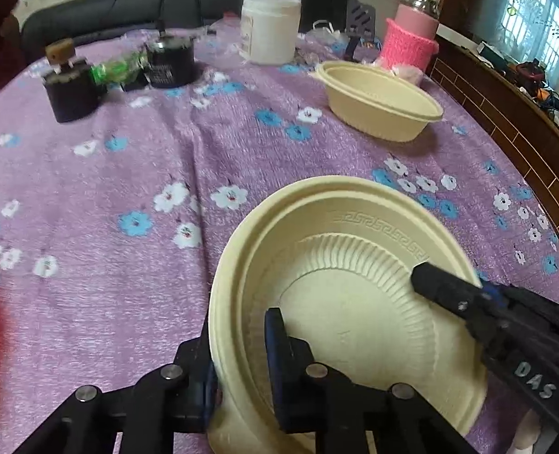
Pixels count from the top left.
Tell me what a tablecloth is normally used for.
It is normally used to cover and protect or decorate a table.
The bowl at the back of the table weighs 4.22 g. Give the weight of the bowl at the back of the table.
4.22 g
Of the pink-sleeved bottle seen at (415, 28) and the purple floral tablecloth seen at (98, 191), which one is farther from the camera?
The pink-sleeved bottle.
depth from camera for the separate cream bowl seen at (378, 102)
~22.3 cm.
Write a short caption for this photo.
A robot gripper tilts a cream bowl above a purple floral tablecloth, with another bowl and small items behind.
how far the separate cream bowl seen at (378, 102) from the pink-sleeved bottle seen at (415, 28)
~23.2 cm.
Camera-to-point seen at (271, 28) range?
~31.8 cm.
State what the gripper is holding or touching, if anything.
The gripper is holding a tilted cream-coloured bowl by its rim.
